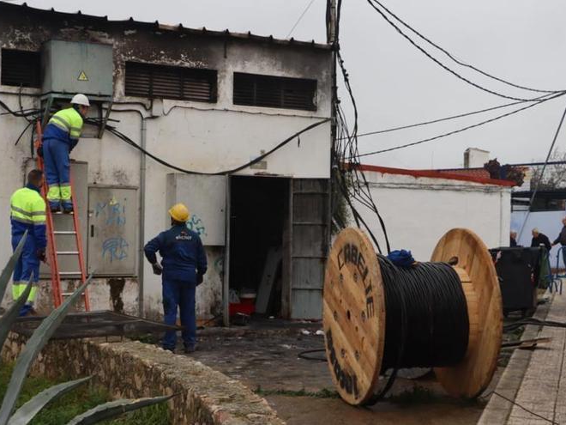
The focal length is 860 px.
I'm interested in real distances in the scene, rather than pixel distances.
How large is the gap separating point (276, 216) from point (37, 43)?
5.56 m

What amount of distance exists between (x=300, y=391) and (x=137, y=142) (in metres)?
6.72

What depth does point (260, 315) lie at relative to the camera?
15.4 metres

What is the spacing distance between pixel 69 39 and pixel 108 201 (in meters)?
2.55

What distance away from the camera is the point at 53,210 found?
11496 millimetres

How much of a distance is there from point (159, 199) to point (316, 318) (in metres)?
3.37

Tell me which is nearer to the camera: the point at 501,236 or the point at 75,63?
the point at 75,63

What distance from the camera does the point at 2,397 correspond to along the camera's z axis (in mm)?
7664

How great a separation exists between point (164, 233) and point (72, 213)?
1.69 m

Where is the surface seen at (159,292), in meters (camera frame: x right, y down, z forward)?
(-2.00, 1.29, 13.84)

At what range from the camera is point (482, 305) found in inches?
292

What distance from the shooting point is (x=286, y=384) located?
8.94 metres

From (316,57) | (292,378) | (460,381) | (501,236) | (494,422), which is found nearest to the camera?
(494,422)

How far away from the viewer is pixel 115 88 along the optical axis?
13495mm

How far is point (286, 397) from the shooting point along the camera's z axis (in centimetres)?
800

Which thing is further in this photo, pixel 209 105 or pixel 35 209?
pixel 209 105

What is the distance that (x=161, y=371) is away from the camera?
6.28m

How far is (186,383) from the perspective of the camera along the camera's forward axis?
5881 mm

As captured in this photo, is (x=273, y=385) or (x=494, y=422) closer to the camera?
(x=494, y=422)

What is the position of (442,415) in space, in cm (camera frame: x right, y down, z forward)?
(134, 170, 726)

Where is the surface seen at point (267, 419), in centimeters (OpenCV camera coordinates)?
(-9, 119, 495)

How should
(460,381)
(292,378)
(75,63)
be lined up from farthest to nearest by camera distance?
(75,63), (292,378), (460,381)

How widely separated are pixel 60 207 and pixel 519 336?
20.5ft
